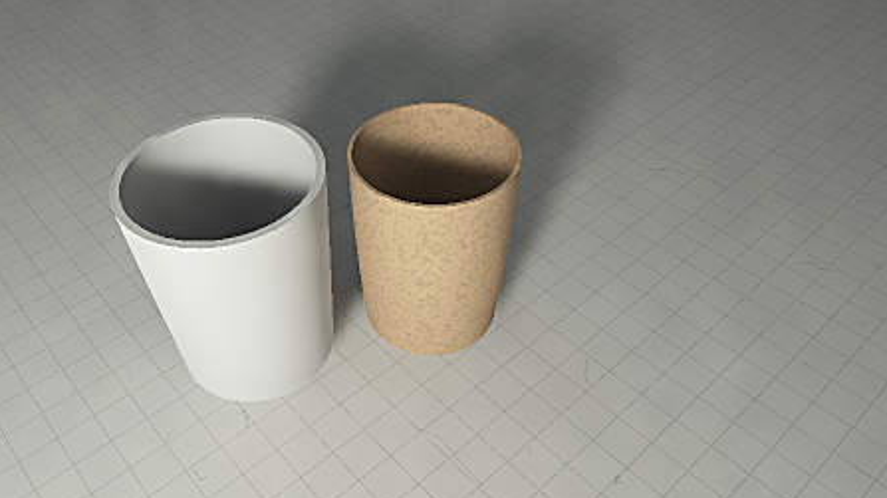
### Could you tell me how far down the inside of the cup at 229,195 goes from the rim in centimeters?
9

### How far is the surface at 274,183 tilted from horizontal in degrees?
87

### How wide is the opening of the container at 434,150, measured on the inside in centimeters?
6

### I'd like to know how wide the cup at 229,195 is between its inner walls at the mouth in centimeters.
7

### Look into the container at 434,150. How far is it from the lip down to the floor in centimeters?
8

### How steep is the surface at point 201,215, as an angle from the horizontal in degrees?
87

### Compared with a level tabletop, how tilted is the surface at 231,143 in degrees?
88

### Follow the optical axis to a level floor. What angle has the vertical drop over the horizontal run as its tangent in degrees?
44

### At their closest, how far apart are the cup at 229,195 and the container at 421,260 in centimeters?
1

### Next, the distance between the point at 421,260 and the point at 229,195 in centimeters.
9

